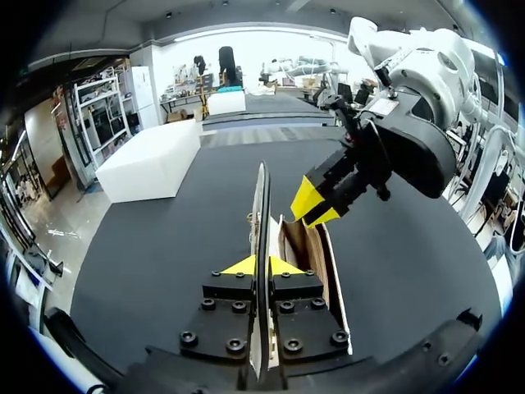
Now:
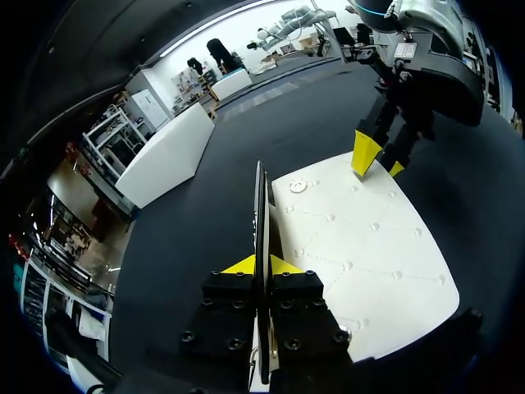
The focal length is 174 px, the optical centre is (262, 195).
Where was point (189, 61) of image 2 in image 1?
[196, 58]
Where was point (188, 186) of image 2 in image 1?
[167, 206]
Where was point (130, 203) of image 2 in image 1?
[89, 175]
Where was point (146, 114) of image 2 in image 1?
[136, 91]
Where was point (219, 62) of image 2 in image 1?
[222, 70]
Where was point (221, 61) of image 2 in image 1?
[225, 70]
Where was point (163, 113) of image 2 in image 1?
[151, 97]
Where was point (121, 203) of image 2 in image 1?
[81, 172]
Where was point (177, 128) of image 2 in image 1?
[175, 147]
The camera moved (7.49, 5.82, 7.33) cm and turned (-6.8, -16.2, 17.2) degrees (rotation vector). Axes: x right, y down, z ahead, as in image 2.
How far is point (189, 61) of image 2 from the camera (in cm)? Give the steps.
Same point in image 1: (196, 58)
Lens distortion: too large to triangulate
Depth ≈ 359.7 cm
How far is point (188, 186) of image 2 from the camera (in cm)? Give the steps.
Same point in image 1: (167, 206)
Lens distortion: too large to triangulate
Depth ≈ 46.1 cm
